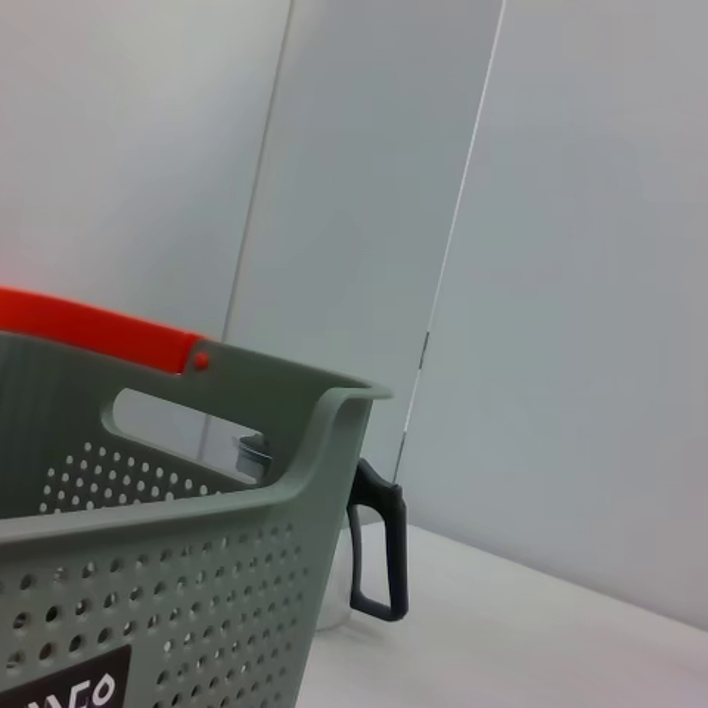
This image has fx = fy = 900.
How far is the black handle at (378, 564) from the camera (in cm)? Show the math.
Real size ≈ 10.3 cm
Edges: (374, 469), (381, 619)
Size in pixels = √((381 − 374)² + (619 − 469)²) = 150 px
Distance = focal length × real size / size in pixels = 900 × 10.3 / 150 = 61.8 cm
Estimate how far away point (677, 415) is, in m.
0.858
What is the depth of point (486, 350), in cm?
96.2
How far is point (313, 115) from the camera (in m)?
0.707
